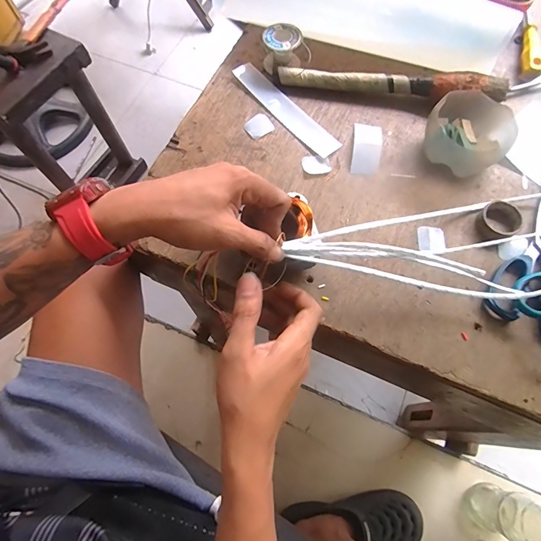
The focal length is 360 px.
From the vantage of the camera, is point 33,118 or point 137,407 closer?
point 137,407

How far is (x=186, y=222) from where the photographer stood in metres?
0.271

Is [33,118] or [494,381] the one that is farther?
[33,118]

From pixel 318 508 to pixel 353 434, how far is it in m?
0.162

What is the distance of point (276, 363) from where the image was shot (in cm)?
29.1

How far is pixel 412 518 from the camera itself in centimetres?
66.5

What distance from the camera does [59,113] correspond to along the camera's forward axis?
4.225 ft

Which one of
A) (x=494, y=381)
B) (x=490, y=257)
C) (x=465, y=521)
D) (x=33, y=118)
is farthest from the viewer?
(x=33, y=118)

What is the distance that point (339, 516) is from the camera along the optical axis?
0.631m

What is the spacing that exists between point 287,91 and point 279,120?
5.3 cm

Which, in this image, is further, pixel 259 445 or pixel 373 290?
pixel 373 290

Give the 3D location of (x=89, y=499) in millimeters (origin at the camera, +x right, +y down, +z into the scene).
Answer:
(-193, 245, 386)

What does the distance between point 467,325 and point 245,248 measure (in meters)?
0.242

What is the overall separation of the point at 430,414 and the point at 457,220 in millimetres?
553

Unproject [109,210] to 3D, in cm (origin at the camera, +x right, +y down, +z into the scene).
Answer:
(-11.9, -4.4, 26.7)

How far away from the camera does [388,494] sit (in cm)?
70.6

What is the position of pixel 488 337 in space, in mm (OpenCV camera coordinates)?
(219, 68, 363)

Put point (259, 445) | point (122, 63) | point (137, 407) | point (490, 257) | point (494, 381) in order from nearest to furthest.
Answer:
point (259, 445), point (494, 381), point (490, 257), point (137, 407), point (122, 63)

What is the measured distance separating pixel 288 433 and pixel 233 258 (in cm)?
53.4

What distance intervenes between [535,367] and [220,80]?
1.645ft

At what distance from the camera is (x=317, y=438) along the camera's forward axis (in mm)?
771

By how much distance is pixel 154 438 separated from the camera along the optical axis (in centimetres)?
47.0

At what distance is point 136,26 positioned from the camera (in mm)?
1448
